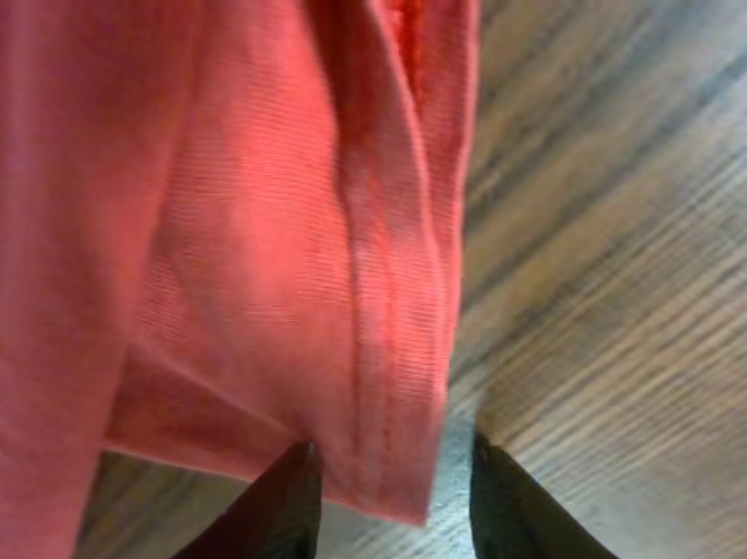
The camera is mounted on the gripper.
On which side, left or right, of the fingers is the cloth @ (180, 162)? Answer in a sentence. To center on the cloth @ (180, 162), the arm must translate left.
How far forward of the tool tip is the cloth @ (180, 162), along the tool axis? Answer in a sentence. Along the tool axis, the cloth @ (180, 162) sits beyond the tool tip by 0.8 centimetres.
Teleop check: in the wrist view, should I jog up or down to line up with the cloth @ (180, 162), and how far? Answer in a sentence. In the eye-in-hand camera, the up/down gap between the gripper's aim and the cloth @ (180, 162) is 5.5 centimetres up.
